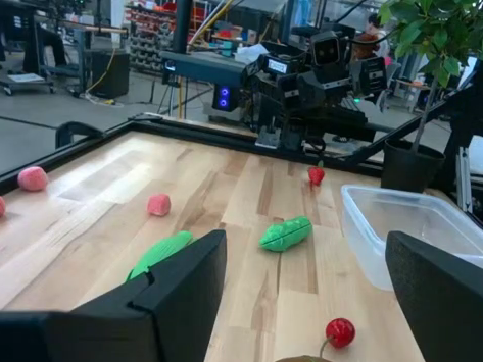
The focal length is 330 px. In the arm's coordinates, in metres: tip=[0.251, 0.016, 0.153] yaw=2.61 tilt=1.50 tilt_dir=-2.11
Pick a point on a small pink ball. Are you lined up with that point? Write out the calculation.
Small pink ball: at (159, 200)
Spot straight below the gripper: below the image
Error right in the image: about -0.142 m
Error up in the image: about 0.301 m
Image right, in the arm's axes = (cos(yaw), sin(yaw)) = (cos(2.61), sin(2.61)) = (-0.862, 0.507)
Image up, in the arm's axes = (-sin(yaw), cos(yaw)) = (-0.507, -0.862)
Move = error right * image right + error up * image up = -0.142 * (-0.862, 0.507) + 0.301 * (-0.507, -0.862) = (-0.030, -0.331) m
Target = tip + move = (0.251, 0.016) + (-0.030, -0.331) = (0.221, -0.315) m
Distance to move = sqrt((-0.030)^2 + (-0.331)^2) = 0.332 m
Lined up (within 0.02 m)? 0.332 >= 0.02, so no
